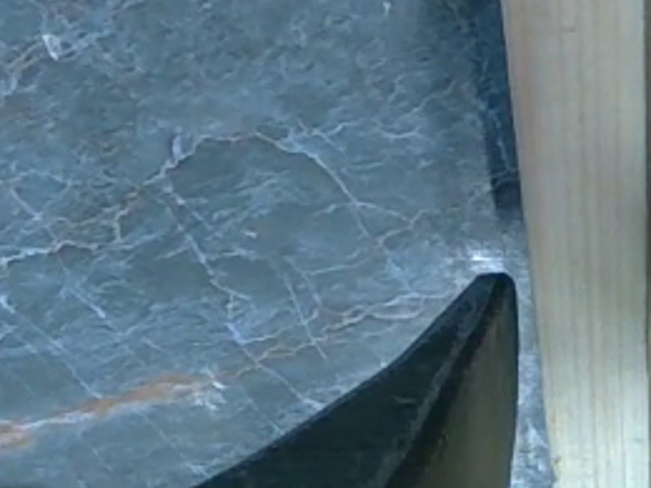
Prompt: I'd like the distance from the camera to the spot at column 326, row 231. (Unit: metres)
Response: 0.161 m

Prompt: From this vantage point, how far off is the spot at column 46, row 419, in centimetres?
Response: 20.1 cm

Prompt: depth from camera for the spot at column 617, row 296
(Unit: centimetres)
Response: 14.3 cm

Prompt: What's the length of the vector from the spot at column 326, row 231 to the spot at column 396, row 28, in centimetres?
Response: 3.6 cm

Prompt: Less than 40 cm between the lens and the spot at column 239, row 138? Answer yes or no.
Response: yes

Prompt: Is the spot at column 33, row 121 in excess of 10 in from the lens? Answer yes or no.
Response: no

